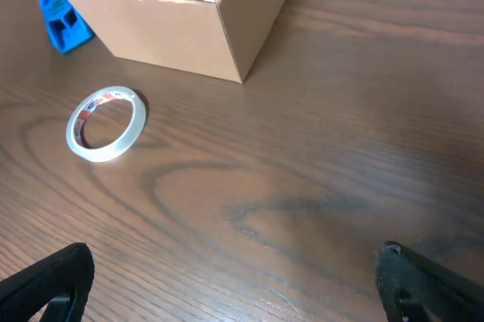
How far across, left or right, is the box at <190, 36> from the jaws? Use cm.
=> 4.2cm left.
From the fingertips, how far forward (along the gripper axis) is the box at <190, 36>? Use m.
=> That'd be 0.233m.
